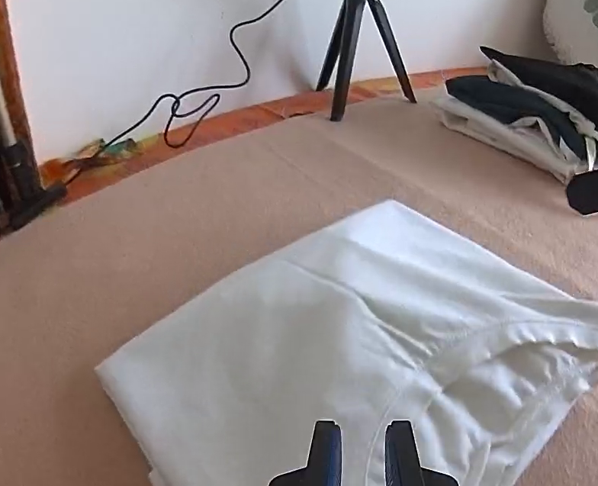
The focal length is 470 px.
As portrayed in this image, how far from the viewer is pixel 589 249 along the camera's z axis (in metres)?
0.308

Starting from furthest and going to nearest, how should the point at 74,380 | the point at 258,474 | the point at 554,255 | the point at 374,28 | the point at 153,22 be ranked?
the point at 374,28 → the point at 153,22 → the point at 554,255 → the point at 74,380 → the point at 258,474

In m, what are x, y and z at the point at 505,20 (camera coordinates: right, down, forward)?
(0.362, -0.428, 0.749)

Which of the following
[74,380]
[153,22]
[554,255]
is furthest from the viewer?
[153,22]

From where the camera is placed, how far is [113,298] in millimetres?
294

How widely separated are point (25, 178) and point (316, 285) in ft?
1.074

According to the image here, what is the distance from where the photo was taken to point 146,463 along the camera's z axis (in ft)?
0.661

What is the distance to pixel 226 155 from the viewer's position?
0.446m

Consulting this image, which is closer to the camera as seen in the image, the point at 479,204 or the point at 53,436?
the point at 53,436

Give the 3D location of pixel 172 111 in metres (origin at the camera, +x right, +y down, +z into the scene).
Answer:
(-0.149, -0.155, 0.521)

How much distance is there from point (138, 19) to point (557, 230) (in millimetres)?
452

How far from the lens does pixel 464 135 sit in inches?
18.64

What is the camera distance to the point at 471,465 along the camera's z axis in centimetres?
17.2

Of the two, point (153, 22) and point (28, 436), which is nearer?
point (28, 436)

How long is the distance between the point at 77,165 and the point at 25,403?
0.920 ft

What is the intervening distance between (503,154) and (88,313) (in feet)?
1.294

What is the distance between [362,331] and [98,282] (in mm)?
193

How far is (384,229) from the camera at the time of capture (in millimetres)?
292

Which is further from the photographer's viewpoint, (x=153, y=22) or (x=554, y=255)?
(x=153, y=22)

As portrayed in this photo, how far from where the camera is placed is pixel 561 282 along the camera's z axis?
10.91 inches

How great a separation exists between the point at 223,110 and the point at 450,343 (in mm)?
437

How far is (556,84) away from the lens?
42.2cm

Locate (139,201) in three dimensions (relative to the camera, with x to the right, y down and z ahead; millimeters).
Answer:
(-137, -38, 392)
